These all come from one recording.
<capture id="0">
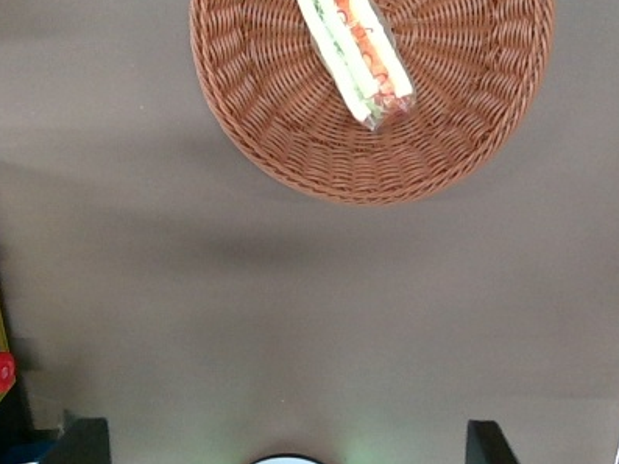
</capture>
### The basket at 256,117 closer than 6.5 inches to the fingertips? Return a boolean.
false

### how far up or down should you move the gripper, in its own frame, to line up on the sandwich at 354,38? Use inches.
up: 5.9 inches

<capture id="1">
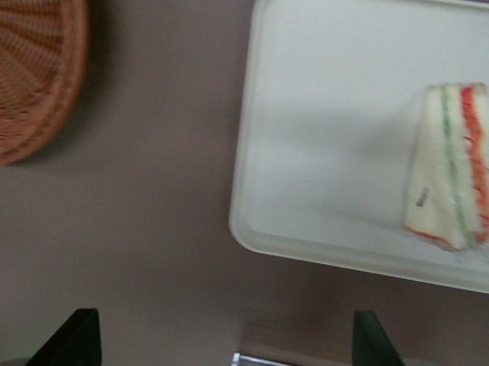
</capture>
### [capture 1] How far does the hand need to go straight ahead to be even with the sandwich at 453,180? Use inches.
9.3 inches

